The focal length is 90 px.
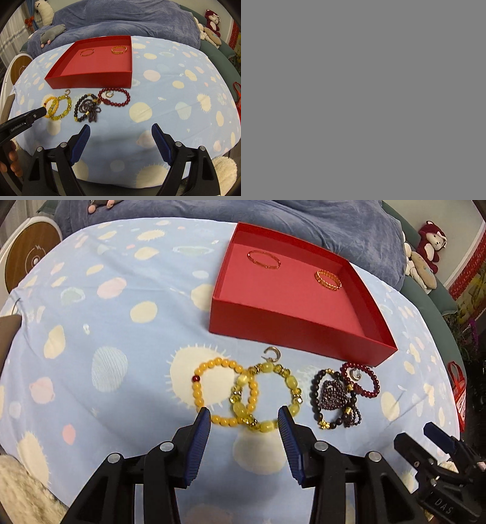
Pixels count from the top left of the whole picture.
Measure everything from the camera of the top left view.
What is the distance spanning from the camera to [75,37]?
0.720 m

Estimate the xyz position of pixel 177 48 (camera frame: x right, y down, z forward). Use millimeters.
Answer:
(282, -263, 346)

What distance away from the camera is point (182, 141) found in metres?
0.143

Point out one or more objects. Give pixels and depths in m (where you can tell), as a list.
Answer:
- fluffy white rug (222, 170)
- red bead bracelet (114, 97)
- red box (93, 80): 0.198 m
- gold cuff (119, 49): 0.320 m
- thin gold bangle (87, 52)
- blue-covered sofa (120, 19)

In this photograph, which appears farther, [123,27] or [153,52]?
[123,27]

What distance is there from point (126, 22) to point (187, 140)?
110.2cm

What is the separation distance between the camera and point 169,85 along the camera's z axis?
0.218 metres

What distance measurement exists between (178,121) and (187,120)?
28 millimetres

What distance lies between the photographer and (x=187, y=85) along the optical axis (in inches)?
8.50

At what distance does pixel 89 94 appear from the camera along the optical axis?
0.688ft

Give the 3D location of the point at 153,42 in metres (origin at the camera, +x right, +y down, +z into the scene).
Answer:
(0.155, -0.283, 0.366)

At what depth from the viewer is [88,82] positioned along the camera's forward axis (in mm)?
206

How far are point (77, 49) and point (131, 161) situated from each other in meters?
0.448

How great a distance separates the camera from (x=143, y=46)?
340mm

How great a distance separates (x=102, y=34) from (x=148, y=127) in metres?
0.915

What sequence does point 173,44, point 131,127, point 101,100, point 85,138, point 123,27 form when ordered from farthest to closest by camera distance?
1. point 123,27
2. point 173,44
3. point 101,100
4. point 131,127
5. point 85,138

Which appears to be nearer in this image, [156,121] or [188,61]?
[156,121]

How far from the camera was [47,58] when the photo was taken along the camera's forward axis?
0.374 meters
